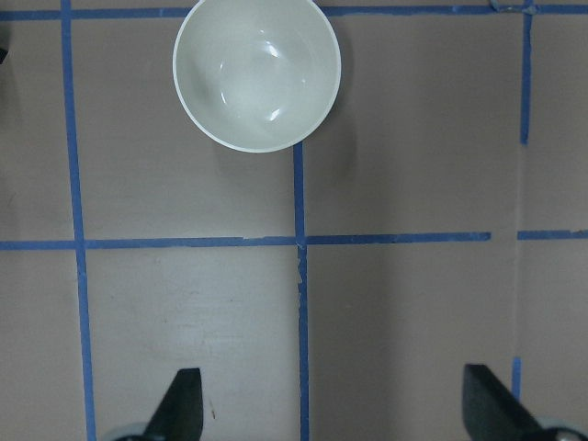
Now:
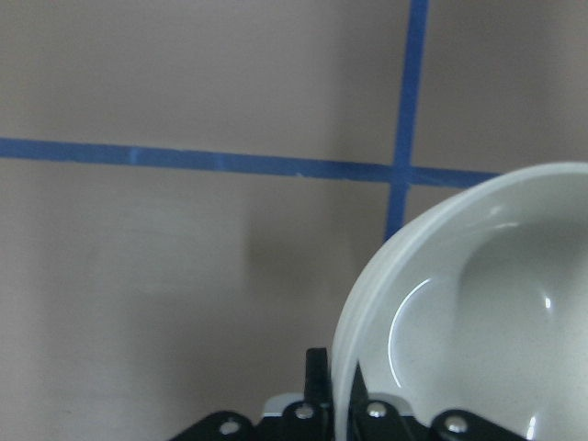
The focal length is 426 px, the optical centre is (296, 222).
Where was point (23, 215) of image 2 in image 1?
[112, 47]
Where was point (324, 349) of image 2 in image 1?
on the gripper
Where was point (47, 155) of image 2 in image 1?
[121, 17]
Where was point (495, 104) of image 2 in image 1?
out of view
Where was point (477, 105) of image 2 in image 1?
out of view
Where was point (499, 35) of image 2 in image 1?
out of view
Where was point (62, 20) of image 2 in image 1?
out of view
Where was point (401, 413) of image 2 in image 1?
on the gripper
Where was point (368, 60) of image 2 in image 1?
out of view
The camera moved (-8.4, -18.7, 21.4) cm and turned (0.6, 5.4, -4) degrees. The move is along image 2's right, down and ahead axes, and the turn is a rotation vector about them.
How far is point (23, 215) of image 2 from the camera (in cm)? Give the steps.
Same point in image 1: (112, 47)
Lens distortion: small
With the camera's turn undone = (112, 47) rotated by (-0.6, -5.4, 4) degrees = (77, 30)
Parallax in y = 30 − 215 = -185 px
Pixels from centre = 30 − 222 = -192 px
Depth = (focal length × move down − pixels from centre × move ahead) / parallax = (426 × (-18.7) − (-192) × 21.4) / (-185) = (-7966.2 − (-4108.8)) / (-185) = -3857.4 / (-185) = 20.9 cm
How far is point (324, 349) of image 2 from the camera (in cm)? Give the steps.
Same point in image 1: it moves with the camera, so can't triangulate
Estimated depth ≈ 15.6 cm
